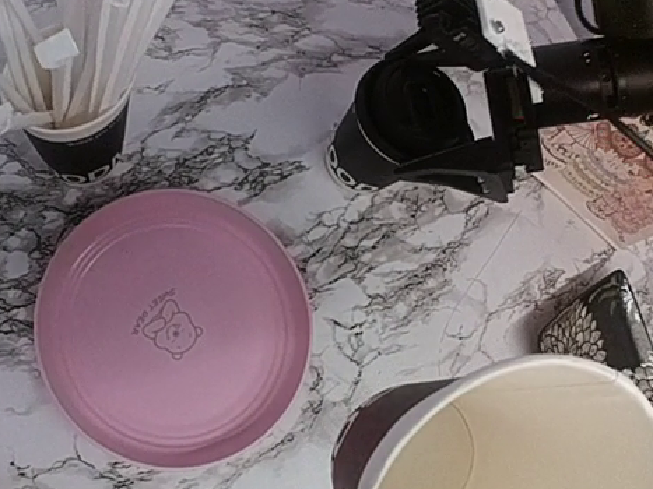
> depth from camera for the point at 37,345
0.271 m
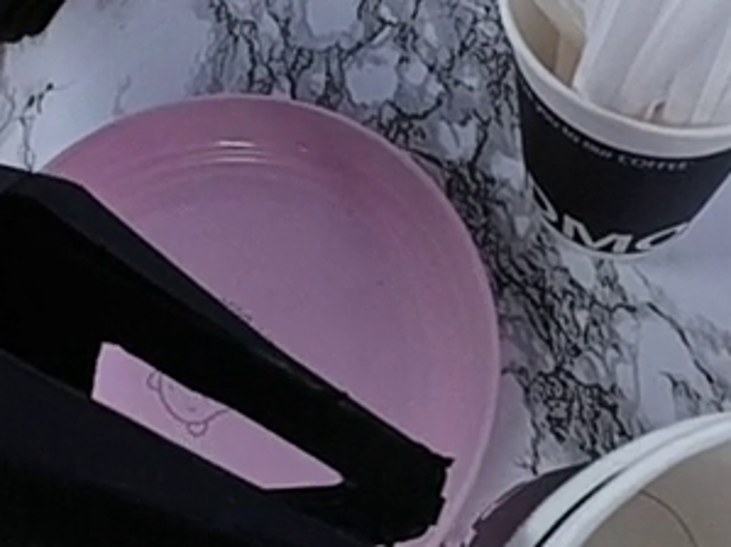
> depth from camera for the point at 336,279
0.296 m
